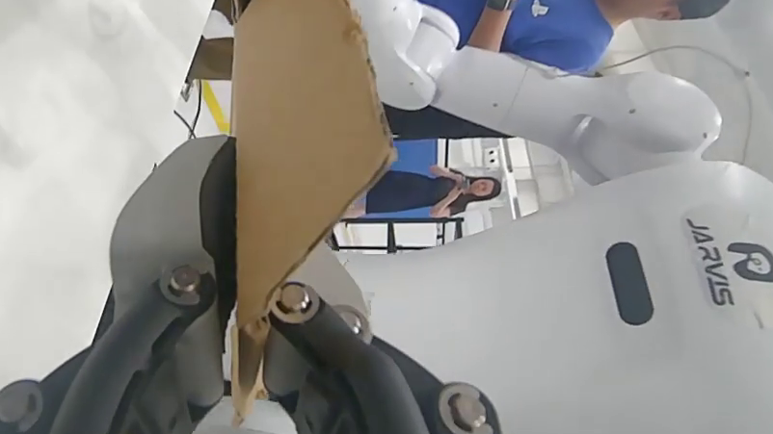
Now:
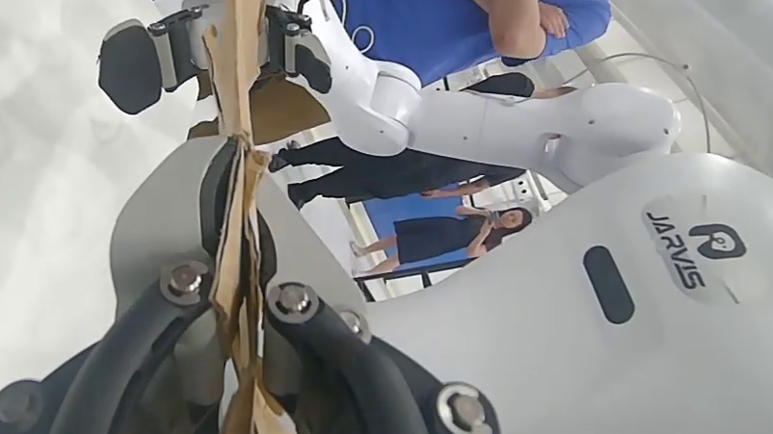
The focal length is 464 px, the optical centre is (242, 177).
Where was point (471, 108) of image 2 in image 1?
[509, 74]
